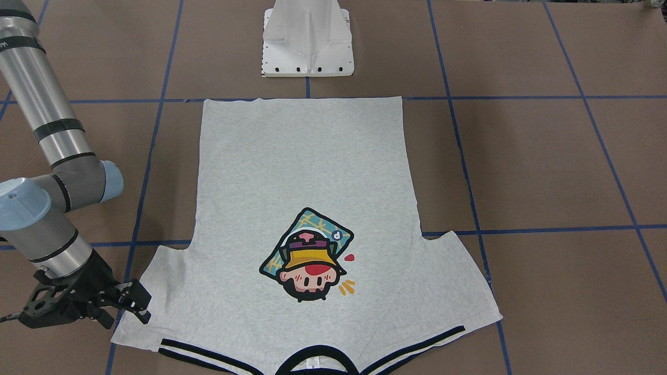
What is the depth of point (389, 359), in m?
0.729
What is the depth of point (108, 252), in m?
0.803
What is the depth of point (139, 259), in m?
0.795
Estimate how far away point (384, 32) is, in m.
1.123
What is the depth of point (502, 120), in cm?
100.7
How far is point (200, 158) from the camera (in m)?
0.906
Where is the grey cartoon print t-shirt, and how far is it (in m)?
(307, 251), 0.814 m
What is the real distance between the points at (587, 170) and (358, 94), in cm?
63.8
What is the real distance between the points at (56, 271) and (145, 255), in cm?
24.9
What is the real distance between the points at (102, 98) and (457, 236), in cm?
98.8
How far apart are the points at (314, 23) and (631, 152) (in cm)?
91.9
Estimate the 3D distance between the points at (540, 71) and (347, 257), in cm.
82.4
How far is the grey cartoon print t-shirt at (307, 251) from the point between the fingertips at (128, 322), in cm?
37.5
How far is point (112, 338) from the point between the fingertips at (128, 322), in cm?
6.8
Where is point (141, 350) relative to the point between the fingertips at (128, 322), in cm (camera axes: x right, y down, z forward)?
1.0, 6.6, 2.6
